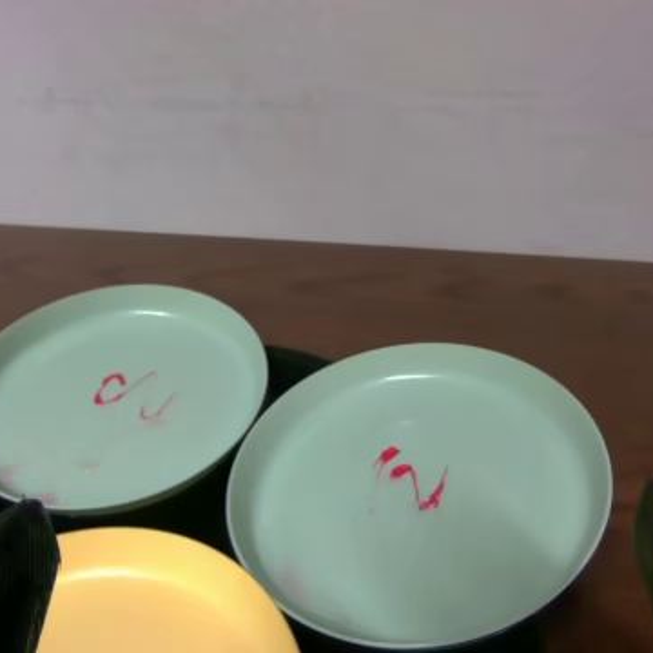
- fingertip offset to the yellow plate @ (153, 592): left 0.079 m, down 0.149 m, forward 0.118 m
